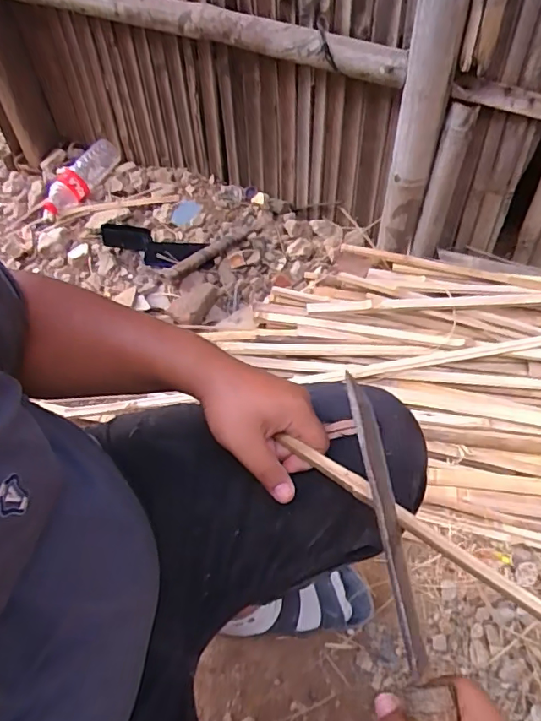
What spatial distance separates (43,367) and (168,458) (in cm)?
14.2

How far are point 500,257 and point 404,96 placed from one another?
0.375 m

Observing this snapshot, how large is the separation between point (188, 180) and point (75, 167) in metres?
0.281

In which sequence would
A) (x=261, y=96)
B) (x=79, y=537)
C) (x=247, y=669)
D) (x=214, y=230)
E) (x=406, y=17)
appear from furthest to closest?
(x=214, y=230), (x=261, y=96), (x=406, y=17), (x=247, y=669), (x=79, y=537)

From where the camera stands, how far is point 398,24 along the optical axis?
0.865 meters

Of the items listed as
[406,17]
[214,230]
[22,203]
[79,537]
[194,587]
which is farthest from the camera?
[22,203]

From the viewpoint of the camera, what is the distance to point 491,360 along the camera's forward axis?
92.8 cm

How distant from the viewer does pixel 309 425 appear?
1.463 feet

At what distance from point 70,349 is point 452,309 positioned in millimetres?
736

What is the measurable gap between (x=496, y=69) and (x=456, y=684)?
87.0 cm

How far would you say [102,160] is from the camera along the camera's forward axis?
1.318 metres

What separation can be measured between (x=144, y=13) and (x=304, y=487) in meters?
1.001

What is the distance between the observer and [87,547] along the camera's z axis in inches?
14.00

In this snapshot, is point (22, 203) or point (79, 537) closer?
point (79, 537)

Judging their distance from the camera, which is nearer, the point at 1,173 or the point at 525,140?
the point at 525,140

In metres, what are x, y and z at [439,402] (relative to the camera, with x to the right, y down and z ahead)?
(0.293, 0.073, 0.899)

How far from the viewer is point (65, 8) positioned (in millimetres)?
1110

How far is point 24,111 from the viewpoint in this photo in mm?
1378

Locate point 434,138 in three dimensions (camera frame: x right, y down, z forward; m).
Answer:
(0.289, -0.394, 0.914)

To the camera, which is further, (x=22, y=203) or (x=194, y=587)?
(x=22, y=203)

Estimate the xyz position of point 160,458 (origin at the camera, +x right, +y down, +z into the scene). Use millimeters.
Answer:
(-108, 95, 504)

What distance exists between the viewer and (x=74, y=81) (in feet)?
4.133

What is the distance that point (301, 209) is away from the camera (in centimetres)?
120.7
